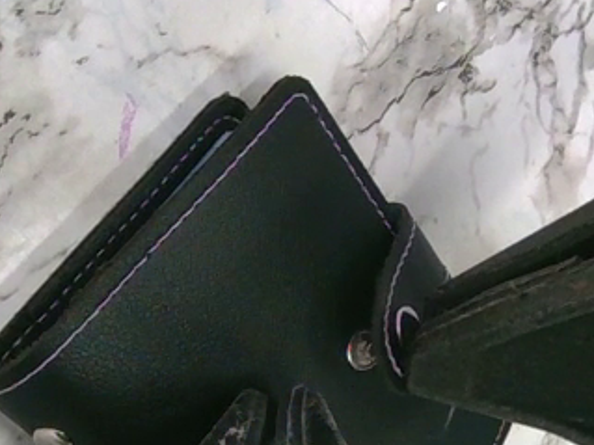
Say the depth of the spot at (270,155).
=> 150 mm.
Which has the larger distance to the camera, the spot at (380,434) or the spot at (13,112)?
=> The spot at (380,434).
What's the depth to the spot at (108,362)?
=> 133 mm.
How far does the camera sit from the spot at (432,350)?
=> 141 mm.
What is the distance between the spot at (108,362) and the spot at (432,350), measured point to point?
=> 56 mm.
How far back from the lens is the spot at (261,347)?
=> 151 mm.
